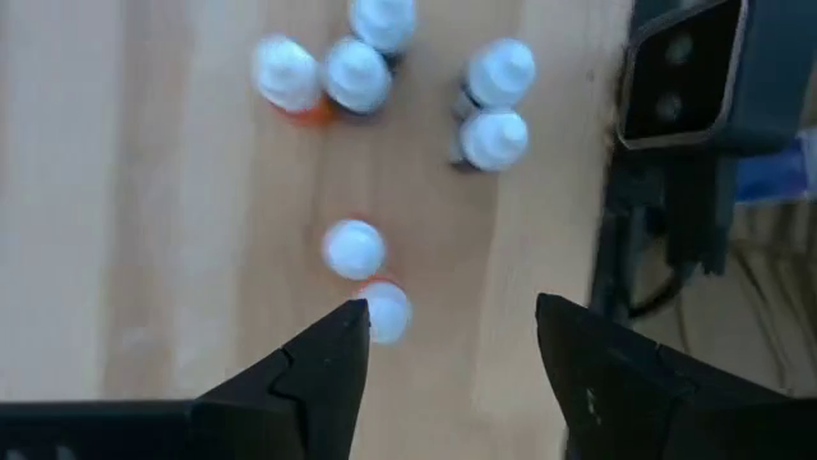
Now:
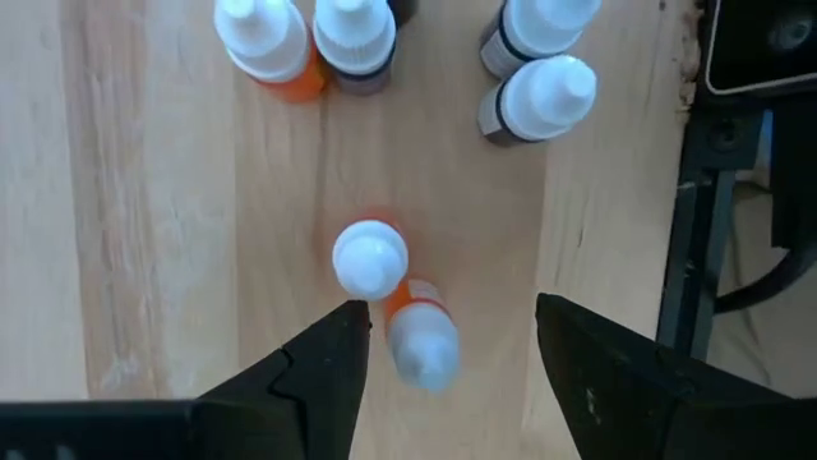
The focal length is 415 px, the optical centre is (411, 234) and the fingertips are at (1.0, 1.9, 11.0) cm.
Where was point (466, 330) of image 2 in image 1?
[424, 313]
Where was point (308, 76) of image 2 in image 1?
[318, 110]
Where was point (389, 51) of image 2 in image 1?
[384, 97]
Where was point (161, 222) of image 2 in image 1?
[183, 214]
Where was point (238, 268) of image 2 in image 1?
[244, 254]
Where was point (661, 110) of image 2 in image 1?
[588, 155]
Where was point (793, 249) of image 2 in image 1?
[677, 268]
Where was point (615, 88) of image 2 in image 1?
[553, 135]
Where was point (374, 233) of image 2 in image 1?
[359, 229]
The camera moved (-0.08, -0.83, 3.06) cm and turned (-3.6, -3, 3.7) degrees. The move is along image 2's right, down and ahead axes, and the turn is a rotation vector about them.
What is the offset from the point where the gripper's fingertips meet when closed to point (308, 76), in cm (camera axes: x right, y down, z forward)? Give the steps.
Match in image 1: (318, 110)
Lens distortion: small
With the camera's turn undone = (318, 110) rotated by (3.6, 3, -3.7) degrees = (330, 88)
Parallax in x = 330 - 308 = 22 px
Pixels from centre = 330 - 411 = -81 px
Depth = (focal length · move right - pixels from centre · move ahead) / parallax = (415 · (-0.08) - (-81) · 3.06) / 22 = (-33.2 - (-247.86)) / 22 = 214.66 / 22 = 9.8 cm
Right of the camera = (x - centre x) · depth / focal length = (308 - 411) · 9.8 / 415 = -2.4 cm
Down from the camera = (y - centre y) · depth / focal length = (76 - 234) · 9.8 / 415 = -3.7 cm
Offset = (right, down, depth) - fingertips = (-2.4, -3.7, 9.8) - (1.0, 1.9, 11.0) = (-3.4, -5.6, -1.2) cm
Between the fingers? no
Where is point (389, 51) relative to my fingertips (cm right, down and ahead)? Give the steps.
Match in image 1: (384, 97)
Lens distortion: small
With the camera's turn undone = (384, 97) rotated by (3.6, 3, -3.7) degrees = (396, 69)
Parallax in y = 69 - 51 = 18 px
Pixels from centre = 69 - 234 = -165 px
Depth = (focal length · move down - pixels from centre · move ahead) / parallax = (415 · (-0.83) - (-165) · 3.06) / 18 = (-344.45 - (-504.9)) / 18 = 160.45 / 18 = 8.9 cm
Right of the camera = (x - centre x) · depth / focal length = (389 - 411) · 8.9 / 415 = -0.5 cm
Down from the camera = (y - centre y) · depth / focal length = (51 - 234) · 8.9 / 415 = -3.9 cm
Offset = (right, down, depth) - fingertips = (-0.5, -3.9, 8.9) - (1.0, 1.9, 11.0) = (-1.5, -5.8, -2.1) cm
Between the fingers? no
